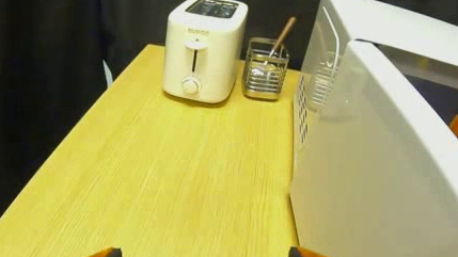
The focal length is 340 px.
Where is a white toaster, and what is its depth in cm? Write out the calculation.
Location: (205, 23)
Edges: (166, 42), (239, 54)
Size in pixels = √((239 − 166)² + (54 − 42)²) = 74 px
Real size ≈ 12.4 cm
Depth = focal length × real size ÷ size in pixels = 340 × 12.4 ÷ 74 = 57.0 cm
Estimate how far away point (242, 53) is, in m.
0.733
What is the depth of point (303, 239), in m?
0.344
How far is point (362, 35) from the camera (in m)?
0.314
